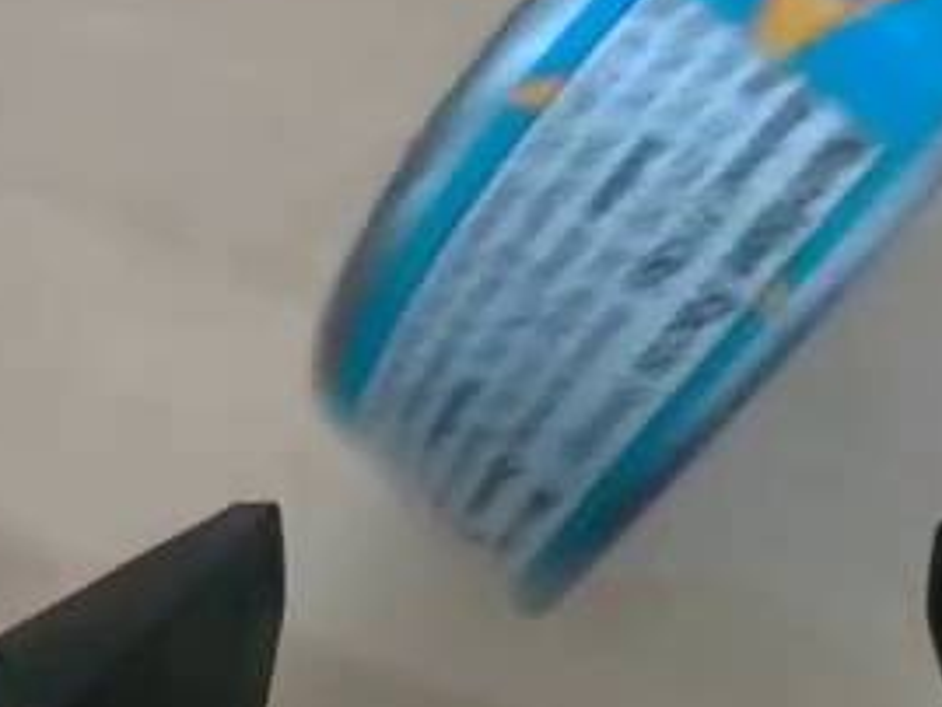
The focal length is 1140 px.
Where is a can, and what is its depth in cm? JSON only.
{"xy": [737, 89], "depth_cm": 8.9}
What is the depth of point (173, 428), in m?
0.169
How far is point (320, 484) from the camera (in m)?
0.168
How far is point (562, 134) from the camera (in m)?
0.090
